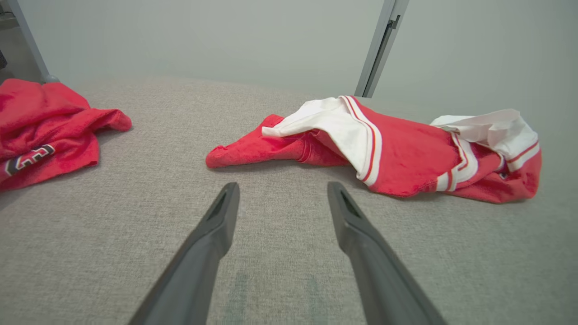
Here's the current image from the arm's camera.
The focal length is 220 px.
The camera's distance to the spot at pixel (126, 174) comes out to 19.5 centimetres.
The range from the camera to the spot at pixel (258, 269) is 15.2 centimetres.
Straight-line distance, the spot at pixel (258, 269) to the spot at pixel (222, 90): 31.3 centimetres.
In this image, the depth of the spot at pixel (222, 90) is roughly 37.1 centimetres.
